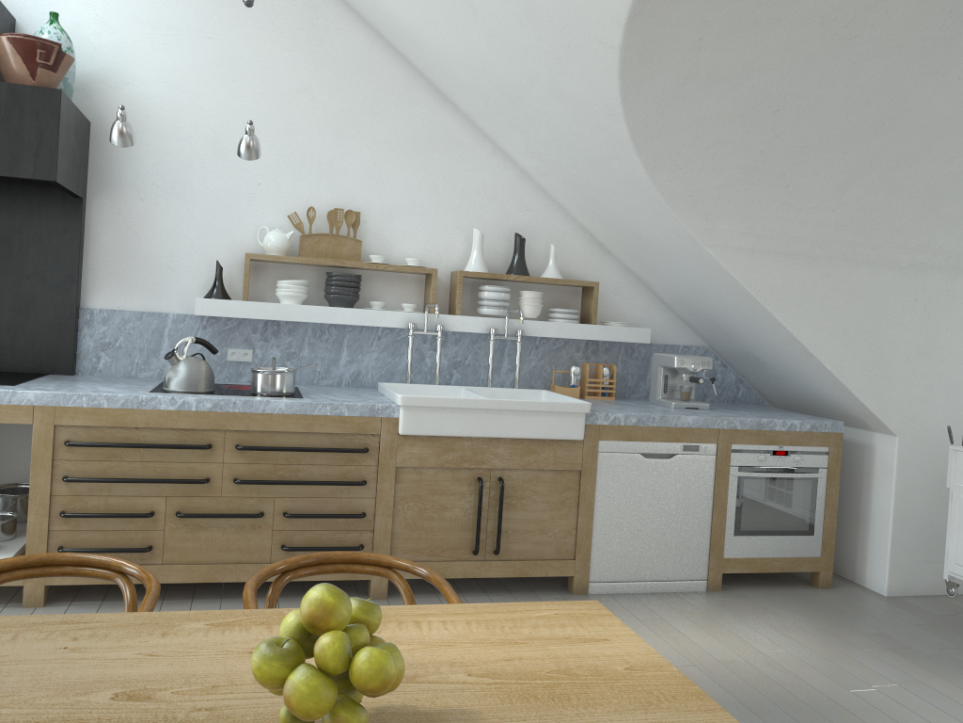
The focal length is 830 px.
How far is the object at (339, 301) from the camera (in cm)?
483.2
